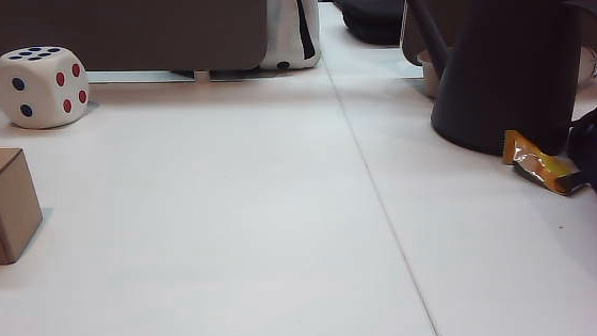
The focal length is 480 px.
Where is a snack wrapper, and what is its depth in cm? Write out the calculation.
Position in the image: (542, 164)
Edges: (533, 183), (548, 154)
Size in the image = √((548 − 533)² + (183 − 154)²) = 33 px
Real size ≈ 3.3 cm
Depth = focal length × real size / size in the image = 480 × 3.3 / 33 = 48.0 cm
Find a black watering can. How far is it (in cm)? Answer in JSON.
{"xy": [510, 54], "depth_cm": 47.4}
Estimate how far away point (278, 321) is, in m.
0.310
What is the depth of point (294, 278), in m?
0.345
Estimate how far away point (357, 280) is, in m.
0.343
